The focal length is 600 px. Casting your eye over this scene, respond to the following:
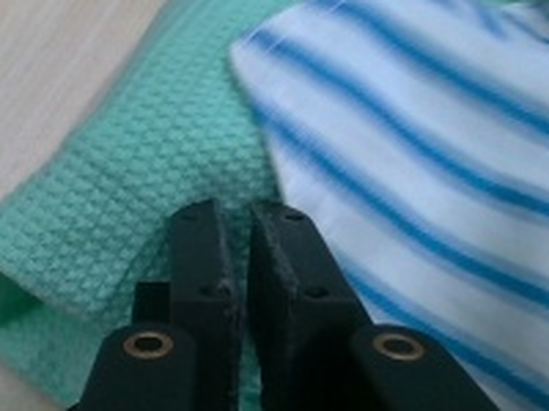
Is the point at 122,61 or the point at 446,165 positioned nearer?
the point at 446,165

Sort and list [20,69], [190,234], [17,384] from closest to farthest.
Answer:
1. [190,234]
2. [17,384]
3. [20,69]

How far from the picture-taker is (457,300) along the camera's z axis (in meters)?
0.093

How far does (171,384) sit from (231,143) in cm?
4.0

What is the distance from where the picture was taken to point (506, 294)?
0.302 feet

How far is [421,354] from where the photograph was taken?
0.227ft

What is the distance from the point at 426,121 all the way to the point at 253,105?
0.028 meters

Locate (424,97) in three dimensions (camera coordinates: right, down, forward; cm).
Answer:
(2.3, -1.7, 9.9)

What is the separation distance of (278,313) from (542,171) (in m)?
0.049

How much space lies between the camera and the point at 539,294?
0.300 feet

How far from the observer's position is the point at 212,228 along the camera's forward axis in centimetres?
8.5

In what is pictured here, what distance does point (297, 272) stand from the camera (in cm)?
7.7

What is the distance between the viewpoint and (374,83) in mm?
97

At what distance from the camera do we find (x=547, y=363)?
89mm

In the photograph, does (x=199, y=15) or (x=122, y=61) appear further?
(x=122, y=61)

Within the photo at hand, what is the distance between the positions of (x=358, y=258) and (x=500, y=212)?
0.073 ft

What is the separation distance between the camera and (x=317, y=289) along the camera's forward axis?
7.4 centimetres

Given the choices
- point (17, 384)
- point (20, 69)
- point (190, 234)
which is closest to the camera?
point (190, 234)

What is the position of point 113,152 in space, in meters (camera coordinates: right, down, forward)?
(-0.024, -0.008, 0.088)

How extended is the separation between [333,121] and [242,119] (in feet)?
0.047

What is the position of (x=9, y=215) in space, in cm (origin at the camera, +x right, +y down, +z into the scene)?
(-4.1, 0.1, 8.6)

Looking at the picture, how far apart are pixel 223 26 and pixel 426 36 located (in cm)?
3.3

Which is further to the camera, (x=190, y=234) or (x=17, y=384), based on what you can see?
(x=17, y=384)
